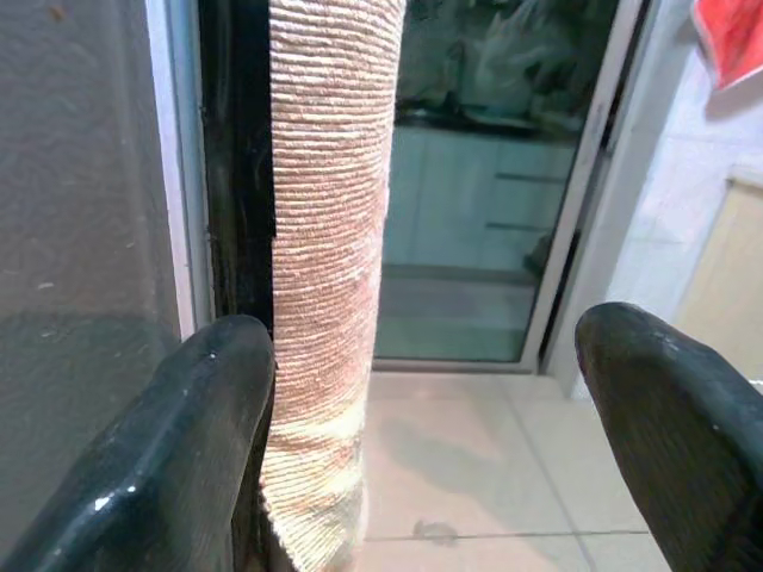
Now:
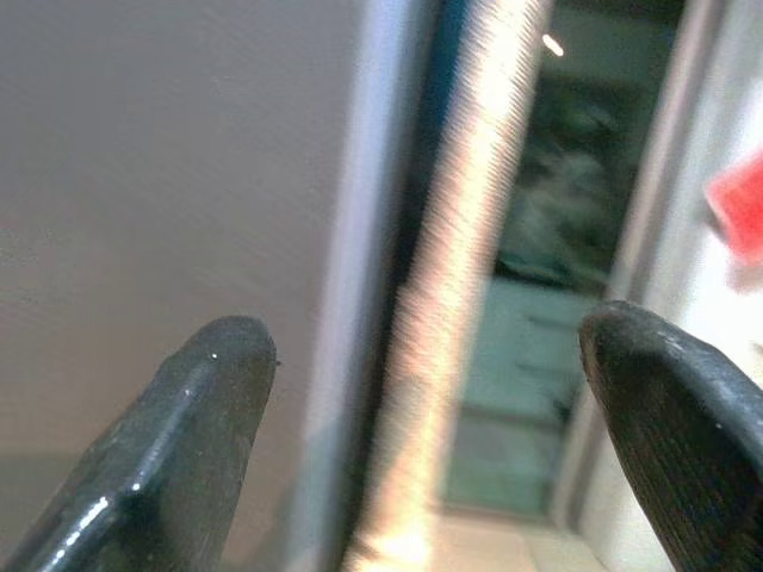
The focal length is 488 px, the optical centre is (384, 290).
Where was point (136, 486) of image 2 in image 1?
on the gripper
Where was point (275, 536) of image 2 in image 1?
hidden
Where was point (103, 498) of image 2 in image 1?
on the gripper
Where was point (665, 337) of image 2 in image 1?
on the gripper
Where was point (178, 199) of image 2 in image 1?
out of view
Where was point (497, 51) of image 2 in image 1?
out of view
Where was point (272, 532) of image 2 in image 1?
hidden
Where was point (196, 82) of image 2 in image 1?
out of view
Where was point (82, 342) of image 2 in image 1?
out of view
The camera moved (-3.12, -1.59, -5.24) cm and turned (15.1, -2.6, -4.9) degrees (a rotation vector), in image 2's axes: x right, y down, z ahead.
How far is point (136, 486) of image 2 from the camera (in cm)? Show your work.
In image 1: it moves with the camera, so can't triangulate
Estimated depth ≈ 5.6 cm
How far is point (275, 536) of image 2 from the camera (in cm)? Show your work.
In image 1: hidden, so can't triangulate
Estimated depth ≈ 15.8 cm
